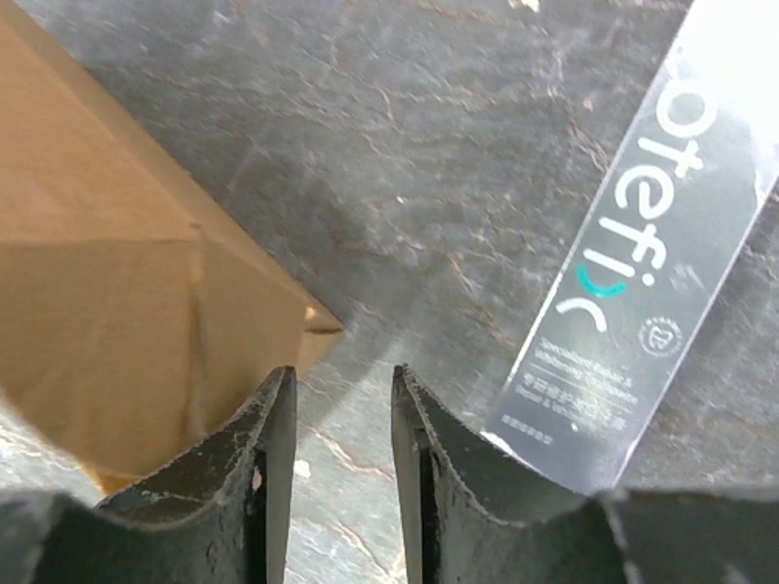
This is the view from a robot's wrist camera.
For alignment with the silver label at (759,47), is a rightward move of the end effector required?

Yes.

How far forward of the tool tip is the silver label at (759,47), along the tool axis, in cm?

Approx. 8.7cm.

